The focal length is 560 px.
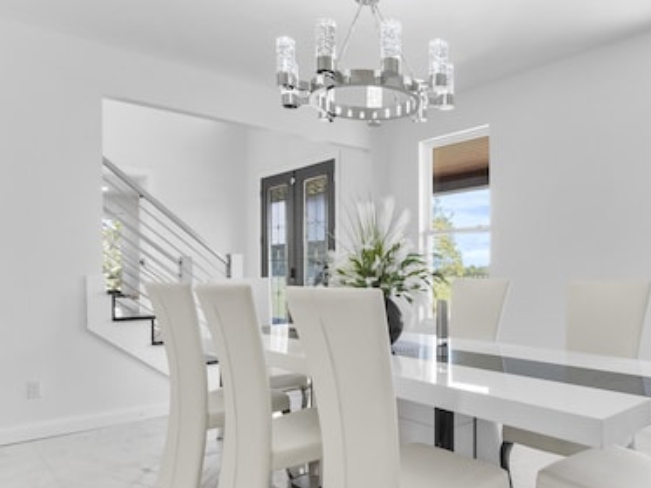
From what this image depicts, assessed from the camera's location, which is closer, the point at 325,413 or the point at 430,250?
the point at 325,413

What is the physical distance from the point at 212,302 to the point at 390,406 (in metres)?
0.95

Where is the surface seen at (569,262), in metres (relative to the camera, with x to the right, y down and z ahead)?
(1.82, 0.13, 3.95)

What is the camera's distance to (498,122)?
4573 millimetres

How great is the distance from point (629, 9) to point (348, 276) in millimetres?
2452

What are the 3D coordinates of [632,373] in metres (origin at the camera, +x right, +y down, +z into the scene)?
(1.06, 0.45, 1.77)

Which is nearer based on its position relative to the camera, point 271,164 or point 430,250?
point 430,250

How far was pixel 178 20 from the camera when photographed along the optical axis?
381cm

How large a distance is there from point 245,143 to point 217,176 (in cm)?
61

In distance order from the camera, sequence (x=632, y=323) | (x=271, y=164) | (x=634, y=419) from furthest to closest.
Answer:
1. (x=271, y=164)
2. (x=632, y=323)
3. (x=634, y=419)

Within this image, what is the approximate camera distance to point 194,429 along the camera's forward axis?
2576 millimetres

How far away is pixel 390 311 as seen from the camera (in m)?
2.56

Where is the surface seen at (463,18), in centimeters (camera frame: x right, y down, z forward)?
(87, -140, 352)

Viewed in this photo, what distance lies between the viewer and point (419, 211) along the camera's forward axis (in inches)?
211

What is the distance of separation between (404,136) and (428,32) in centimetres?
180

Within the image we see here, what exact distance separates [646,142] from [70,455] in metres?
4.09

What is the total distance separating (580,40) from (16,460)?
4.38m

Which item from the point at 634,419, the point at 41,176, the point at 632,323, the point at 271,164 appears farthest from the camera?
the point at 271,164

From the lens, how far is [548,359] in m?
2.12

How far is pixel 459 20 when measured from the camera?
354 cm

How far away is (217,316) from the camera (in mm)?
2123

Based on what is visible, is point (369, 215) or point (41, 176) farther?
point (41, 176)

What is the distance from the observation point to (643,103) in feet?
11.6
